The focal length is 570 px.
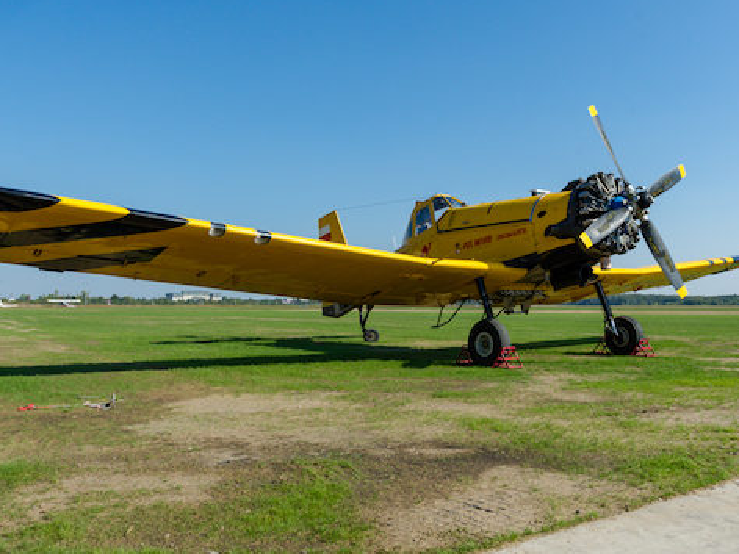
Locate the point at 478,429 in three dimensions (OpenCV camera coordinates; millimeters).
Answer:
(1122, 1567, 5790)

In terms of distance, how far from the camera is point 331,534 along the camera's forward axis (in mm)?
3204

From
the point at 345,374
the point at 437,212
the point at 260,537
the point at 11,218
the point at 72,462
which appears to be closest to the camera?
the point at 260,537

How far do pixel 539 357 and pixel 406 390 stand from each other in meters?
5.98

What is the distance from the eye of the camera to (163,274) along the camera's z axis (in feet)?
38.5

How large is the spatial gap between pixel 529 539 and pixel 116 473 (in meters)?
3.25

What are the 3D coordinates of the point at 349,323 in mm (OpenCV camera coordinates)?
(-1118, 2801, 34782)

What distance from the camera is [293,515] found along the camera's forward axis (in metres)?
3.50

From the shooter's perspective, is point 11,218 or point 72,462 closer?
point 72,462

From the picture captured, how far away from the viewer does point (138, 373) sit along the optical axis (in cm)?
1128

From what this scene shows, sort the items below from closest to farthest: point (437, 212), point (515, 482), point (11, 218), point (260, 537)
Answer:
point (260, 537) → point (515, 482) → point (11, 218) → point (437, 212)

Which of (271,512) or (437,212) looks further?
(437,212)

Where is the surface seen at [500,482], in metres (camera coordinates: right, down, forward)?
(0.94, 1.48, 4.03)

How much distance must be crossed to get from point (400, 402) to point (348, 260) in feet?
14.2

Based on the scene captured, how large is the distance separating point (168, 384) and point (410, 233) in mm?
7665

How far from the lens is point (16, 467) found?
486 cm

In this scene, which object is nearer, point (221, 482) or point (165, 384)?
point (221, 482)

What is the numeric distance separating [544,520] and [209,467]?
2.73m

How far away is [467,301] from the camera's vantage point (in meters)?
15.0

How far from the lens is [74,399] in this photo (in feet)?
27.1

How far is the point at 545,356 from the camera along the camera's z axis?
543 inches

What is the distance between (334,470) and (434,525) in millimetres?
1355

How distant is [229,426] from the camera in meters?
6.35
